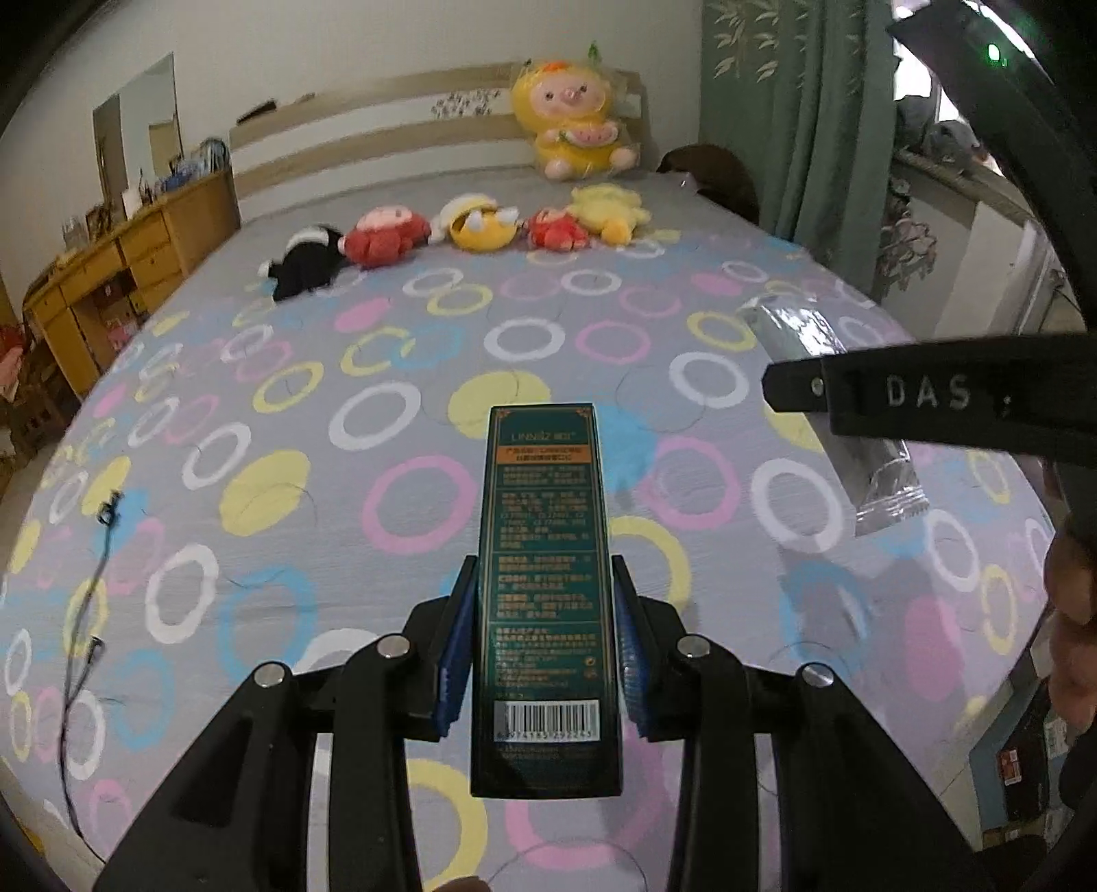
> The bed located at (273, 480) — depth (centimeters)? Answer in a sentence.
Measured from the camera, the bed located at (273, 480) is 36.3 centimeters away.
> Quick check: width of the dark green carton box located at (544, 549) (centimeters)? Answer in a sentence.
The true width of the dark green carton box located at (544, 549) is 3.4 centimeters.
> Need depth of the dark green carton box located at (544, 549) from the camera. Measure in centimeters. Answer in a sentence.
The distance from the camera to the dark green carton box located at (544, 549) is 10.8 centimeters.
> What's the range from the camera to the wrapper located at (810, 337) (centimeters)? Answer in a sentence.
From where the picture was taken, the wrapper located at (810, 337) is about 13.2 centimeters away.
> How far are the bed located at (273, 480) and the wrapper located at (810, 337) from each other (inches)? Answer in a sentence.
As the crow flies, the bed located at (273, 480) to the wrapper located at (810, 337) is 17.5 inches.
